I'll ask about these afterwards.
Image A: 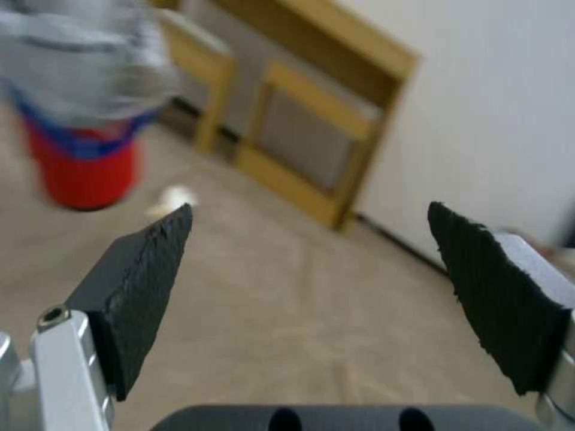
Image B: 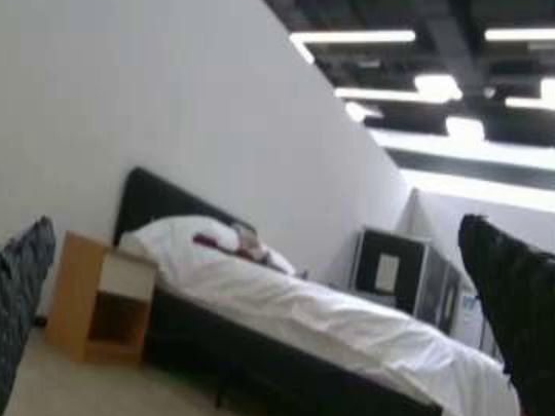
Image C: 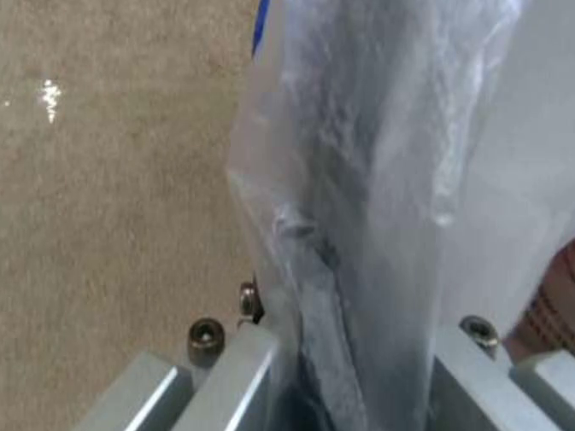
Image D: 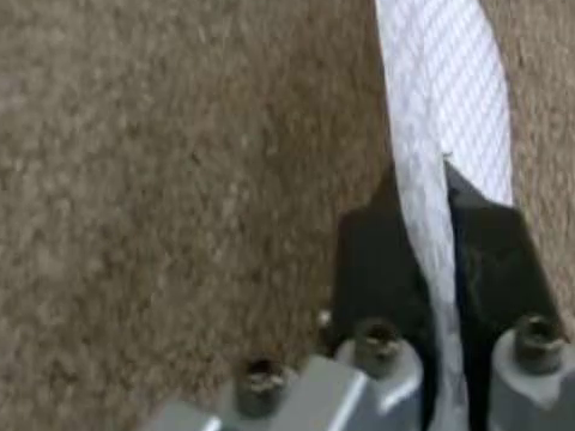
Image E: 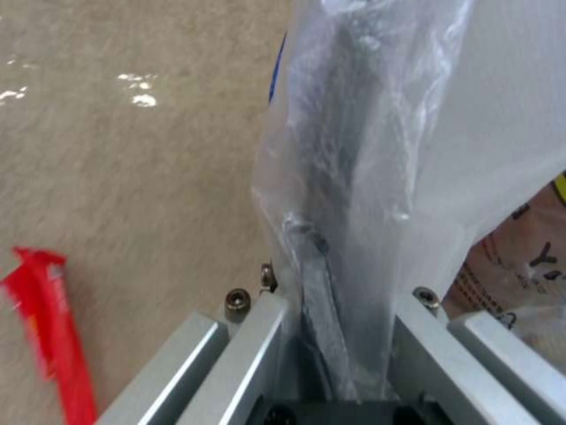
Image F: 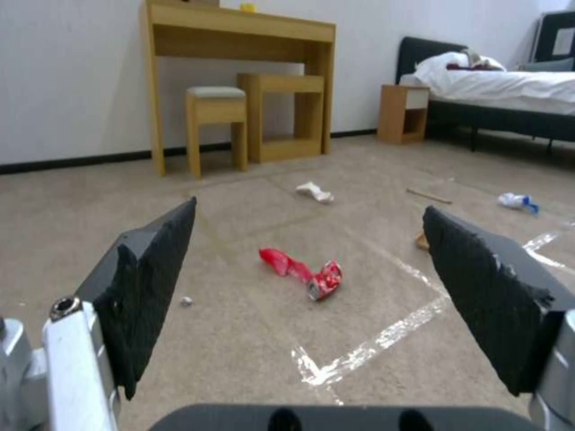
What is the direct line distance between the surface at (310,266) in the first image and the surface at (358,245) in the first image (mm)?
About 576 mm.
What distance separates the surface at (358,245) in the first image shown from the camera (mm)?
About 1588 mm.
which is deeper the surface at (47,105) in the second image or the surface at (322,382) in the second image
The surface at (47,105) in the second image.
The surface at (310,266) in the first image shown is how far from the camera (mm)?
About 1093 mm.
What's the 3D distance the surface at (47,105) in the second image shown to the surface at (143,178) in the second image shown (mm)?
About 679 mm.
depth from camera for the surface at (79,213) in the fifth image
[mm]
About 375 mm.
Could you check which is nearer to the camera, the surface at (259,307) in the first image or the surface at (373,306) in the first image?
The surface at (259,307) in the first image.
